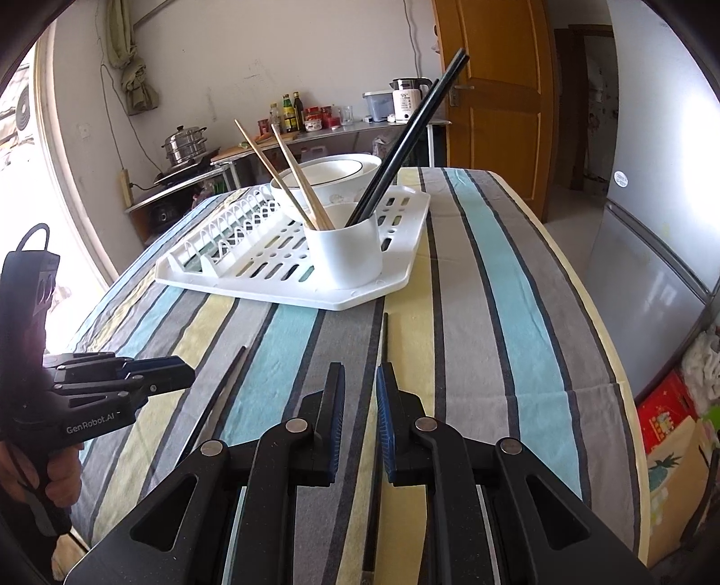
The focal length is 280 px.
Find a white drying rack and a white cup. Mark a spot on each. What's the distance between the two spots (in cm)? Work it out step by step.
White drying rack: pixel (248, 250), depth ≈ 35.4 cm
White cup: pixel (346, 257), depth ≈ 23.6 cm
Gap across the image ≈ 14.3 cm
Depth gap = 35.4 - 23.6 = 11.8 cm
Total distance = √(gap across the image² + depth gap²) = √(14.3² + 11.8²) = 18.5 cm
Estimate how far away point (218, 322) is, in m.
0.265
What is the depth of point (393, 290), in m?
0.242
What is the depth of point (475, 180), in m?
0.471
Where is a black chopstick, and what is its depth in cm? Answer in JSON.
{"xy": [403, 149], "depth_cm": 17.4}
